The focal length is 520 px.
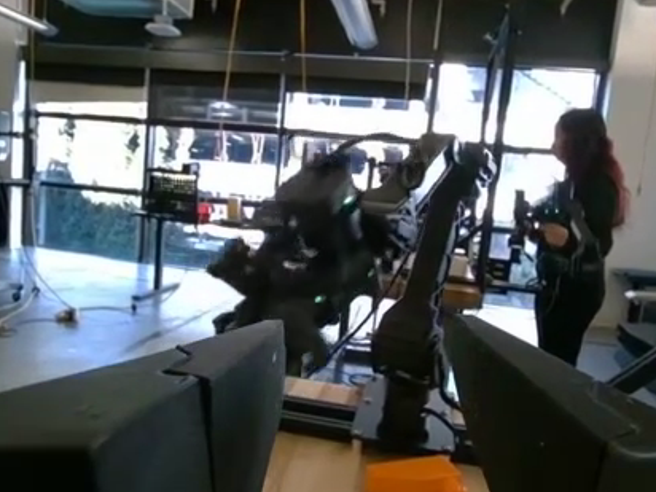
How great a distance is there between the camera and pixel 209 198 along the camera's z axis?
13.538ft

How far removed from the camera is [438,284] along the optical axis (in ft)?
2.146

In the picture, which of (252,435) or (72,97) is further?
(72,97)

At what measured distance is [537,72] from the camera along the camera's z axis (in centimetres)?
458.7

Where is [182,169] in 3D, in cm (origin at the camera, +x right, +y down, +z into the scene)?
(-118.6, -62.0, 416.2)

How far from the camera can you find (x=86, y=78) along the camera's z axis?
14.907ft

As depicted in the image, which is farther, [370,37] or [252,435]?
[370,37]

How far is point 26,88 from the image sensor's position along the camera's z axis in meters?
4.490

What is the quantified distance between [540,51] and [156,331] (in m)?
3.966

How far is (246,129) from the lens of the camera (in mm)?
4414

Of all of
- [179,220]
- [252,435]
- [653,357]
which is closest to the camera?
[252,435]

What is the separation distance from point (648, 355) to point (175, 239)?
4245 mm

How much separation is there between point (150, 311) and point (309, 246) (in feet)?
12.415

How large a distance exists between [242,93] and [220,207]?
106.6 cm

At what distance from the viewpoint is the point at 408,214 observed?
51.5cm

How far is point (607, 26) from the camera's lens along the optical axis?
14.647 feet

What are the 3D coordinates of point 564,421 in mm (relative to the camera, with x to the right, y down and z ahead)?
(29, 22, 64)
